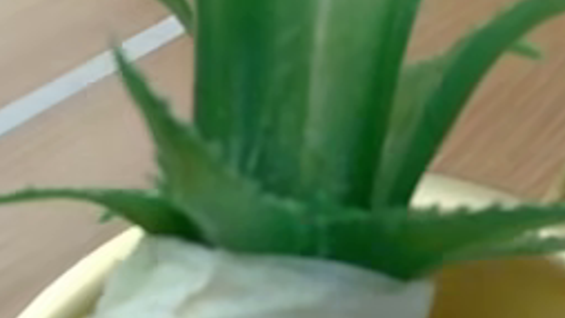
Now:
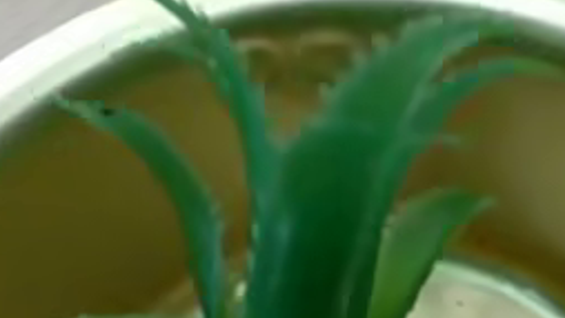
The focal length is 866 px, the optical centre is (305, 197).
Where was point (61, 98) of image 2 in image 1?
moved
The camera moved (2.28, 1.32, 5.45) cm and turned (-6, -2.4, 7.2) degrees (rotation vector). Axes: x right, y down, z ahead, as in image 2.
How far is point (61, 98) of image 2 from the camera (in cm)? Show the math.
Same point in image 1: it moved, so can't triangulate
Depth ≈ 13.8 cm
